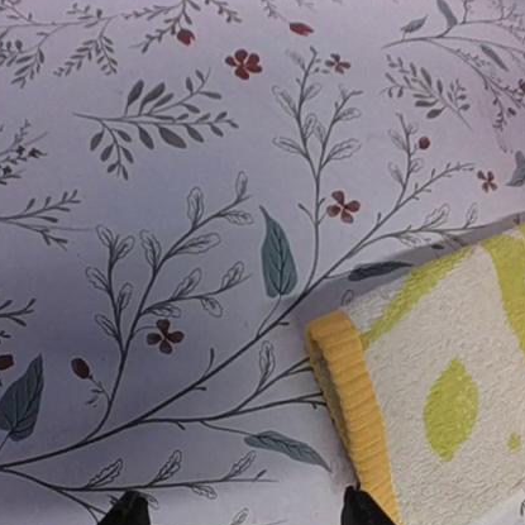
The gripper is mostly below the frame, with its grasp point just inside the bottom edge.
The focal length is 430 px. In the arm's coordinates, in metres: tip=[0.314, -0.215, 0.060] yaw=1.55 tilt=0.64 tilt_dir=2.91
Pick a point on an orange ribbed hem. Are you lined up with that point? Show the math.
Orange ribbed hem: pixel (334, 343)
Going straight down, the gripper lands at: (223, 463)
Error right in the image ≈ 0.034 m
Error up in the image ≈ 0.043 m
Image right, in the arm's axes = (cos(yaw), sin(yaw)) = (cos(1.55), sin(1.55)) = (0.021, 1.000)
Image up, in the arm's axes = (-sin(yaw), cos(yaw)) = (-1.000, 0.021)
Move = error right × image right + error up × image up = 0.034 × (0.021, 1.000) + 0.043 × (-1.000, 0.021) = (-0.042, 0.035) m
New position = tip + move = (0.314, -0.215) + (-0.042, 0.035) = (0.272, -0.180) m
Distance to move = √((-0.042)² + 0.035²) = 0.055 m
Lined up (within 0.02 m)? 0.055 ≥ 0.02, so no
